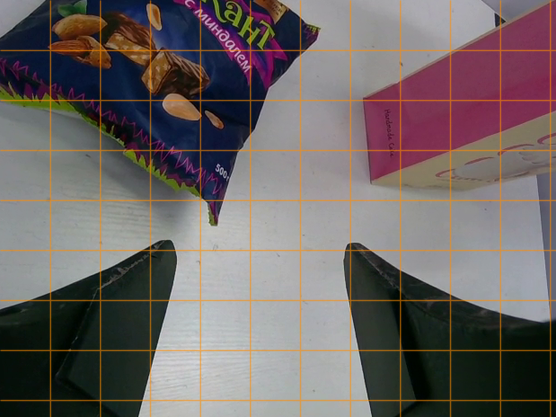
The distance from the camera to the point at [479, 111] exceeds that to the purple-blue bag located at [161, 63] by 8 cm.
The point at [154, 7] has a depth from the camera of 24 cm.
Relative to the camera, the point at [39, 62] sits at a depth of 20 cm.
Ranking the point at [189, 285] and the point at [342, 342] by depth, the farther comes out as the point at [342, 342].
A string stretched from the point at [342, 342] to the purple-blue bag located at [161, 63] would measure 32 cm.
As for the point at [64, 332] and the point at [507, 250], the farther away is the point at [507, 250].
